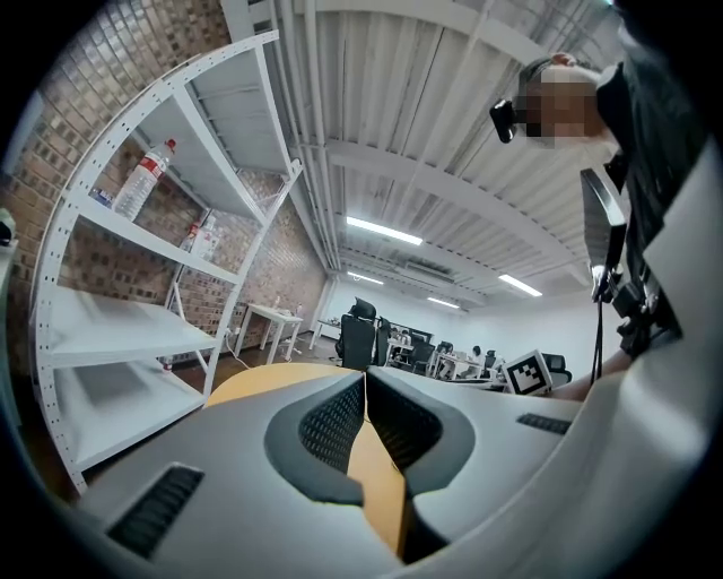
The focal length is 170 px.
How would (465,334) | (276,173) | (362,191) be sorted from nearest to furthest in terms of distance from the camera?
(276,173) < (362,191) < (465,334)

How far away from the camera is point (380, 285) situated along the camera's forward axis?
182.88 inches

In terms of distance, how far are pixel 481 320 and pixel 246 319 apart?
17.502 feet

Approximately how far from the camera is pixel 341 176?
2.152 meters

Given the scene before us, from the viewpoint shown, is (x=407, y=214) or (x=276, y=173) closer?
(x=276, y=173)

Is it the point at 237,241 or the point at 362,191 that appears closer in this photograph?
the point at 237,241

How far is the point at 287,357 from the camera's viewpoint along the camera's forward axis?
240.2cm

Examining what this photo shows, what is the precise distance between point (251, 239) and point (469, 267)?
3753mm

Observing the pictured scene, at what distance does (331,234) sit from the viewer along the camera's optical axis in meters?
3.315

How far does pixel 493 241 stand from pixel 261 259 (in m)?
3.489

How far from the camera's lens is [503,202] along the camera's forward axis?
5.228 ft

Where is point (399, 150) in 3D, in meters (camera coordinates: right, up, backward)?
(0.389, 1.512, -1.552)

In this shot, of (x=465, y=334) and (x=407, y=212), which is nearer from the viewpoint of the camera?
(x=407, y=212)

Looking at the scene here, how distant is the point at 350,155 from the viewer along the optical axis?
5.230ft

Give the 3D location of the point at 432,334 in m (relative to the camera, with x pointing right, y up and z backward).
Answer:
(1.886, -1.257, -4.444)

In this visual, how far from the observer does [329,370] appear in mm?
726

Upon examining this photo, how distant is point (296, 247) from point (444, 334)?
14.098 feet

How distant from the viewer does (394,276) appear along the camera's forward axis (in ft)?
14.545

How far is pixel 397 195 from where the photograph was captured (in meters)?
2.220

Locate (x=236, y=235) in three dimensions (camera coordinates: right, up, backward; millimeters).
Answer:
(-1230, 514, -1389)

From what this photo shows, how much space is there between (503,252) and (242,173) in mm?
3837

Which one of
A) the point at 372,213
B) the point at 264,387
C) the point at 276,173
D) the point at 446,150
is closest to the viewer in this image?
the point at 264,387

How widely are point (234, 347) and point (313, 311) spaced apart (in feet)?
9.796
